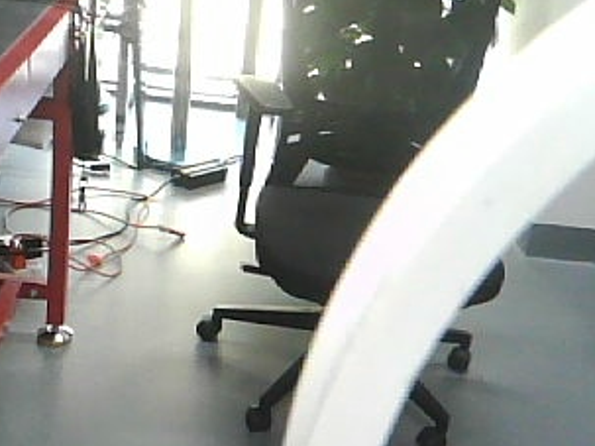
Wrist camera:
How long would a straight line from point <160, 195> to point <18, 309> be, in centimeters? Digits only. 80.0
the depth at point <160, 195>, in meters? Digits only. 2.997
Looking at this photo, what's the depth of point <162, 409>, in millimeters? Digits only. 1995
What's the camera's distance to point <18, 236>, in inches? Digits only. 97.0
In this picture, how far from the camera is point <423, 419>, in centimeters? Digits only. 209.3
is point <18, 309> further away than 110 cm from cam yep
